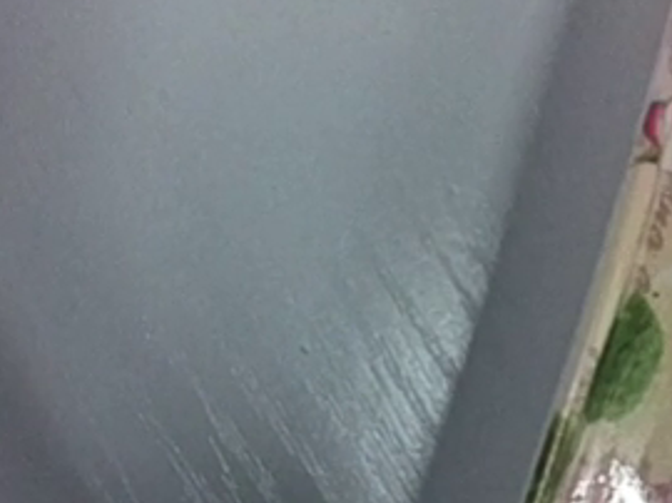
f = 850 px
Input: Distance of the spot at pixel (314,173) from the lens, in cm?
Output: 9.5 cm
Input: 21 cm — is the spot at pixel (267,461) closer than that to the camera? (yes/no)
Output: yes
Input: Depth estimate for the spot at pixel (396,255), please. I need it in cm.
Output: 9.6 cm
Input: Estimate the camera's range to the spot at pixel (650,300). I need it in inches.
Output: 3.9 in
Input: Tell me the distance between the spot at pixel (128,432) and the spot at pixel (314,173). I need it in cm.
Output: 3.6 cm
